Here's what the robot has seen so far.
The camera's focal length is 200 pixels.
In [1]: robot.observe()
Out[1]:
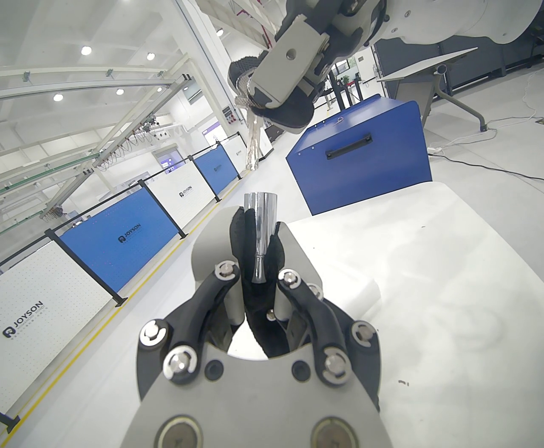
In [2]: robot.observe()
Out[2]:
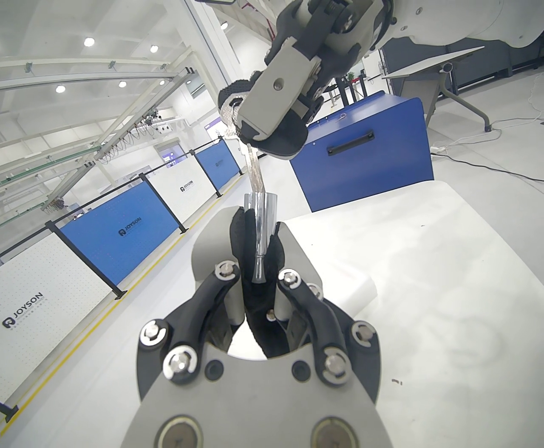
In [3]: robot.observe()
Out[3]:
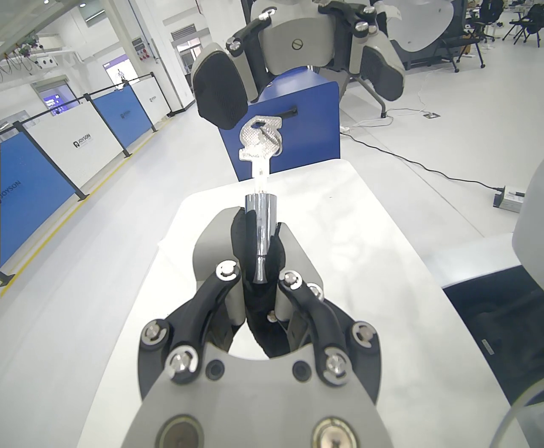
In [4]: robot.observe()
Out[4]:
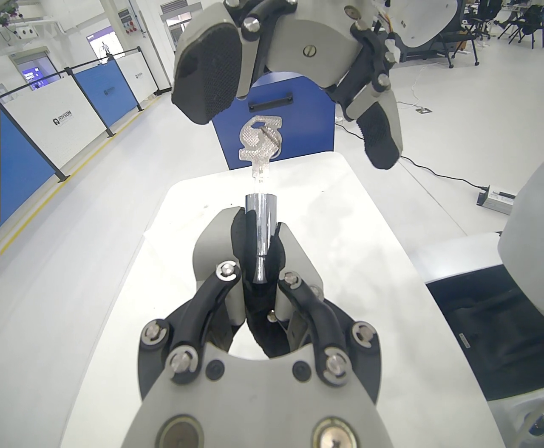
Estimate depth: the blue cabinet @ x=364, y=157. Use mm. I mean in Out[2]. 634
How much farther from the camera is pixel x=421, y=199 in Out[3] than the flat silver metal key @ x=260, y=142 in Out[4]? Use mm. 1138
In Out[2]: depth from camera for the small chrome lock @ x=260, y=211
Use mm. 117
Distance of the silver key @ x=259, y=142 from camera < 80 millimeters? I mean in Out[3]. Nope
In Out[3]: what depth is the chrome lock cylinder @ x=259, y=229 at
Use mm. 110
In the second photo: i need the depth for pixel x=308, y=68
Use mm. 100
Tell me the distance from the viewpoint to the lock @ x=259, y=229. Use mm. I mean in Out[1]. 116
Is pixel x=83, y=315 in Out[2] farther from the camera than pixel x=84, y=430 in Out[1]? Yep
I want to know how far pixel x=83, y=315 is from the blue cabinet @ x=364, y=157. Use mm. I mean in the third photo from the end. 3191
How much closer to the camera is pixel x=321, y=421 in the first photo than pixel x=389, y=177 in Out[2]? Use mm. 594
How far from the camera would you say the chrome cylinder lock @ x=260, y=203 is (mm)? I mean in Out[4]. 113
